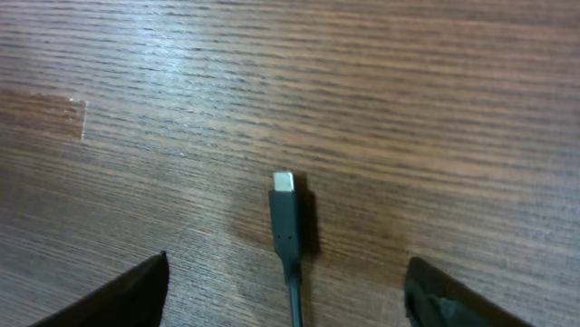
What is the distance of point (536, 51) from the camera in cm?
8.4

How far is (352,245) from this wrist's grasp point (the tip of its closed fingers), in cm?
2.5

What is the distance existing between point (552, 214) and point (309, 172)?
7.4cm

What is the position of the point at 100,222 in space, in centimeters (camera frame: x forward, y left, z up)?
(12.8, 8.2, -2.6)

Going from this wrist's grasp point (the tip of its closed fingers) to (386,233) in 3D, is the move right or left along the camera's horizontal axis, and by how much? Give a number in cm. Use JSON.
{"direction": "right", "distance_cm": 3.4}

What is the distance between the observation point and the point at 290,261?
0.338 feet

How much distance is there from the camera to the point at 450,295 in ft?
0.226

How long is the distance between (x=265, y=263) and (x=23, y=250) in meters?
0.124

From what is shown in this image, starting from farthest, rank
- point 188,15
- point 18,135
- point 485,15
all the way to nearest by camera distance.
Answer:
point 18,135 → point 188,15 → point 485,15

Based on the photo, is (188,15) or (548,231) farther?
(188,15)

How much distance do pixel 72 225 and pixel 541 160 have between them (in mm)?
182

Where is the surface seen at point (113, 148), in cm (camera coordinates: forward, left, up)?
(12.2, 7.3, 0.6)

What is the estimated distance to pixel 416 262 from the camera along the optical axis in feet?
0.291

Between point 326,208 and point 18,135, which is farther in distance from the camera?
point 18,135

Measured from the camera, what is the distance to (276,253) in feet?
0.342

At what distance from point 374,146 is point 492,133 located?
0.114 ft

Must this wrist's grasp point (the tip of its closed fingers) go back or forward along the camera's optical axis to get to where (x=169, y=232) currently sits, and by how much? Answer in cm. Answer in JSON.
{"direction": "forward", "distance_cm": 2.5}

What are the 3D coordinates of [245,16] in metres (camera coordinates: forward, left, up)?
(0.103, 0.015, 0.051)

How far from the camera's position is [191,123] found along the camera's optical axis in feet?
0.369

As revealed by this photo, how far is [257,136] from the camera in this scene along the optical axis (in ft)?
0.350

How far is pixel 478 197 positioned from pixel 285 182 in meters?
0.061

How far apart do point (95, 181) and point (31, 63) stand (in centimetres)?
6.0

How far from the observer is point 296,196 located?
4.03 inches

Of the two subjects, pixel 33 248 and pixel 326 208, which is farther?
pixel 33 248

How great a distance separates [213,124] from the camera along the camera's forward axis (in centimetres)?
11.0

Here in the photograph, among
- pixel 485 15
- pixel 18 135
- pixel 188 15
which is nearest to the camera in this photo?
pixel 485 15

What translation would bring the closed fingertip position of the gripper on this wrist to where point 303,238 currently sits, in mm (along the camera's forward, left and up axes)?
(10, -6, 8)
